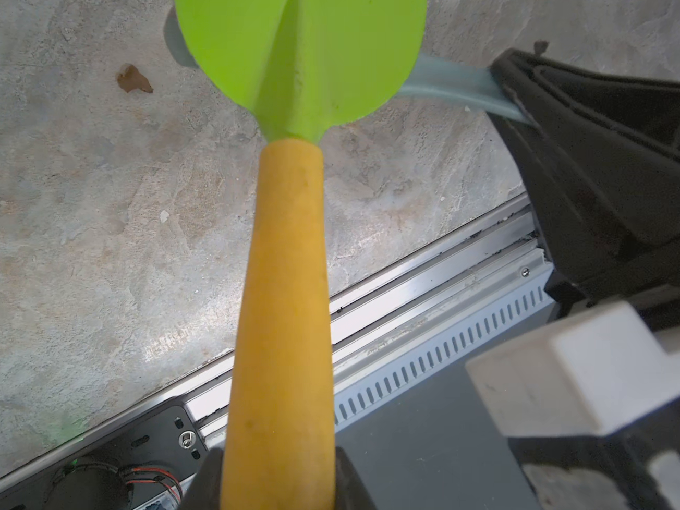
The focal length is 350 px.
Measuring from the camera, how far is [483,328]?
0.432 meters

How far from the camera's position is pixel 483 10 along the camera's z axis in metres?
0.361

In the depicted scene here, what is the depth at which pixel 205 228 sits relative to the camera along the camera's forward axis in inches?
11.07

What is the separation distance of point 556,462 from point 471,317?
33.4cm

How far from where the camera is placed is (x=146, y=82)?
0.799 feet

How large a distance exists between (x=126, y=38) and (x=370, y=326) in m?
0.316

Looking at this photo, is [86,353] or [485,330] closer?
[86,353]

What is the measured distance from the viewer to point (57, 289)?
0.786ft

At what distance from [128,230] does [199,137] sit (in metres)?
0.090

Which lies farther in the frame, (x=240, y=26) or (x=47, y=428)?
(x=47, y=428)

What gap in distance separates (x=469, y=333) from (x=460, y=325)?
0.017 metres

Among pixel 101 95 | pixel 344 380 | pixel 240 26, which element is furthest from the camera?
pixel 344 380

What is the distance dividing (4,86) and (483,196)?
426 mm

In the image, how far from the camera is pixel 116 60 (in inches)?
9.21

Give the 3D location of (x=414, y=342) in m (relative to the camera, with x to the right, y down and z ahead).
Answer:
(0.075, 0.089, 0.393)

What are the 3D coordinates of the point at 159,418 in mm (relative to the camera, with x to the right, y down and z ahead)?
(-156, 133, 279)

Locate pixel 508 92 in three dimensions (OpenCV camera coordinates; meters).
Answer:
(0.064, -0.059, 0.152)

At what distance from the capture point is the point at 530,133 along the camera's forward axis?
15.5cm

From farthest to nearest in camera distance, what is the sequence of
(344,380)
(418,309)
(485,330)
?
(485,330)
(418,309)
(344,380)

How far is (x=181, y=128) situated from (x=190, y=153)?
1.9 cm

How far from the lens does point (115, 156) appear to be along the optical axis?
0.243m

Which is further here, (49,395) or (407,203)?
(407,203)

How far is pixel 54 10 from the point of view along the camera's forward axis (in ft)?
0.699
